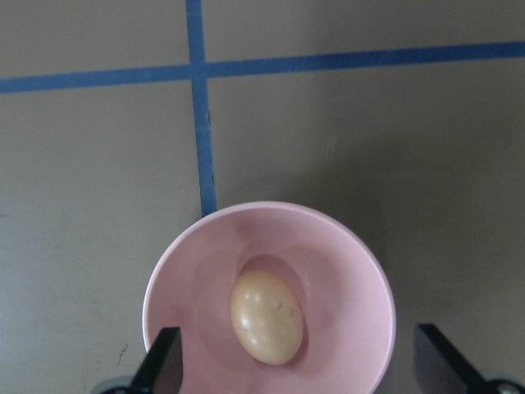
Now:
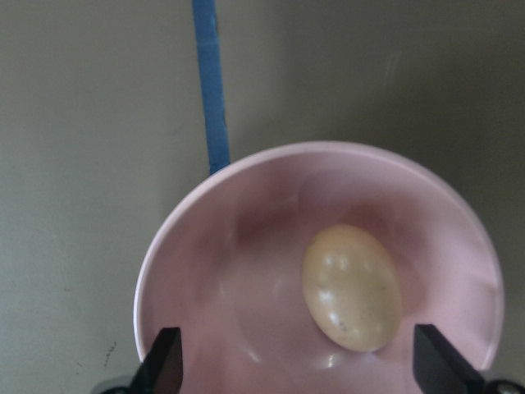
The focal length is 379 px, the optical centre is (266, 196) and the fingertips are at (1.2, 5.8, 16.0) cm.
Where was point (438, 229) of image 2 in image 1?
[341, 268]
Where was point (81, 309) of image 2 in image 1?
[103, 317]
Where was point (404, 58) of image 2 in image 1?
[339, 141]
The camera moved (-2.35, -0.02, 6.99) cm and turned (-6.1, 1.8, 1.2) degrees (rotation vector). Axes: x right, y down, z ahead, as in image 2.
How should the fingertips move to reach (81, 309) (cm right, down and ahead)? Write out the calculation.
Same point in image 1: (103, 317)
Lens distortion: small
Without the rotation = (103, 317) rotated by (6.1, -1.8, -1.2) degrees = (96, 279)
Shift in y = 279 − 309 = -30 px
Pixels from centre = 279 − 196 = 83 px
Depth = (focal length × move down − pixels from centre × move ahead) / shift = (379 × (-0.02) − 83 × 6.99) / (-30) = (-7.58 − 580.17) / (-30) = -587.75 / (-30) = 19.6 cm
Right of the camera = (x − centre x) × depth / focal length = (81 − 266) × 19.6 / 379 = -9.6 cm
Down from the camera = (y − centre y) × depth / focal length = (309 − 196) × 19.6 / 379 = 5.8 cm
From the fingertips = (right, down, depth) − fingertips = (-9.6, 5.8, 19.6) − (1.2, 5.8, 16.0) = (-10.8, 0.0, 3.6) cm
If I closed now, would that point be between the fingertips? no
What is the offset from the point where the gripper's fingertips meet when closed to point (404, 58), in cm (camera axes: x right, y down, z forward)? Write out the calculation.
Same point in image 1: (339, 141)
Lens distortion: small
Without the rotation = (339, 141) rotated by (6.1, -1.8, -1.2) degrees = (327, 98)
Shift in x = 327 − 404 = -77 px
Pixels from centre = 327 − 266 = 61 px
Depth = (focal length × move right − pixels from centre × move ahead) / shift = (379 × (-2.35) − 61 × 6.99) / (-77) = (-890.65 − 426.39) / (-77) = -1317.04 / (-77) = 17.1 cm
Right of the camera = (x − centre x) × depth / focal length = (404 − 266) × 17.1 / 379 = 6.2 cm
Down from the camera = (y − centre y) × depth / focal length = (58 − 196) × 17.1 / 379 = -6.2 cm
From the fingertips = (right, down, depth) − fingertips = (6.2, -6.2, 17.1) − (1.2, 5.8, 16.0) = (5.0, -12.0, 1.1) cm
If I closed now, would that point be between the fingertips? no
